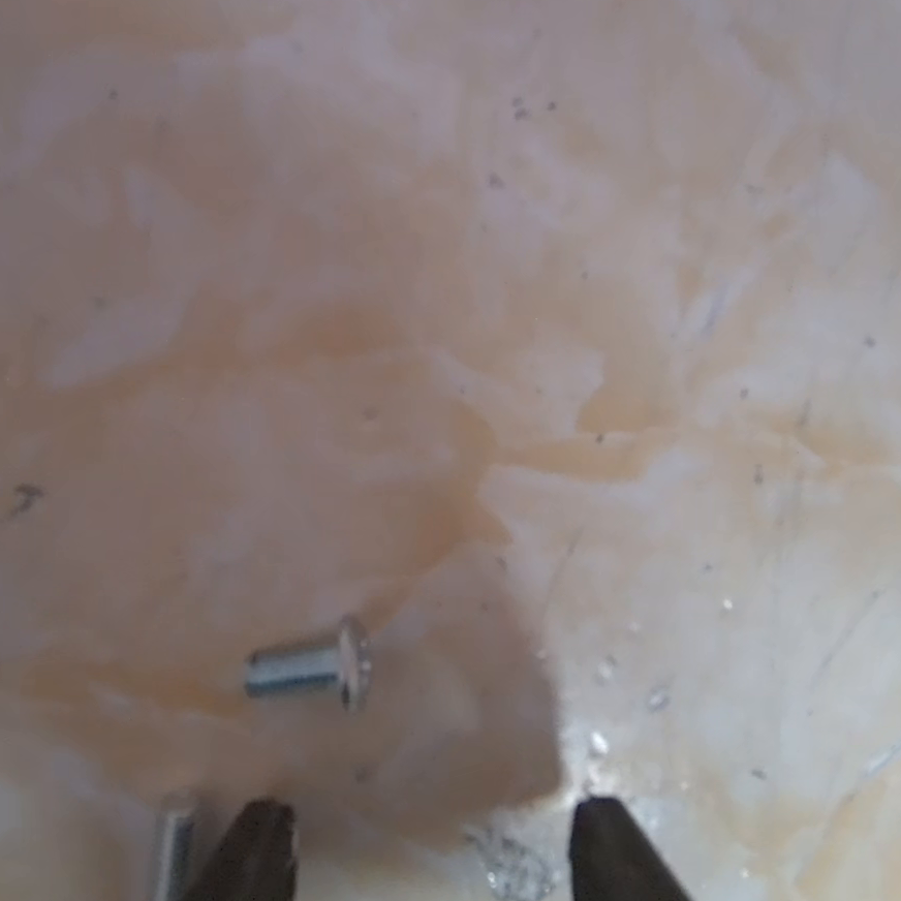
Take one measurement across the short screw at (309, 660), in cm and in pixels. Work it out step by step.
Actual span ≈ 1.6 cm
Edges: (255, 653), (370, 668)
Span in pixels = √((370 - 255)² + (668 - 653)²) = 116 px
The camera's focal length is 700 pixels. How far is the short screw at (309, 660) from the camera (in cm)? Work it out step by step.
Depth = focal length · actual span / span in pixels = 700 · 1.6 / 116 = 9.7 cm
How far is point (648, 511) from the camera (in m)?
0.100
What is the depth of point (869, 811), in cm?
11.5
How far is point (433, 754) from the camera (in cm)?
10.0
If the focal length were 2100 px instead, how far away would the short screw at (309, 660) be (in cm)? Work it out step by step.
Depth = focal length · actual span / span in pixels = 2100 · 1.6 / 116 = 29.0 cm
